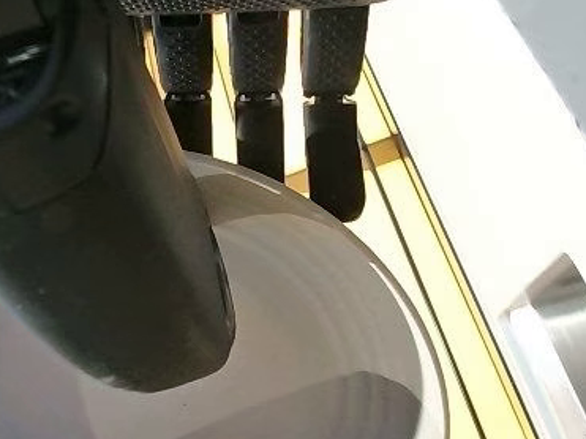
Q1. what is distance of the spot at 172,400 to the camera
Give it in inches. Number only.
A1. 5.9

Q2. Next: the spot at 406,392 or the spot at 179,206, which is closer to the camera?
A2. spot at 179,206

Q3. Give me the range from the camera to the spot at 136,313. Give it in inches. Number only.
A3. 2.9

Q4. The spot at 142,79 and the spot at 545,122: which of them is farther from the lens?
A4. spot at 545,122

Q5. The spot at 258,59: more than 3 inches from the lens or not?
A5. yep

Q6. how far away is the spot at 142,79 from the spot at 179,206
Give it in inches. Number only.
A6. 0.8

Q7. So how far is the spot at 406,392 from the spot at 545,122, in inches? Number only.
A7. 6.1

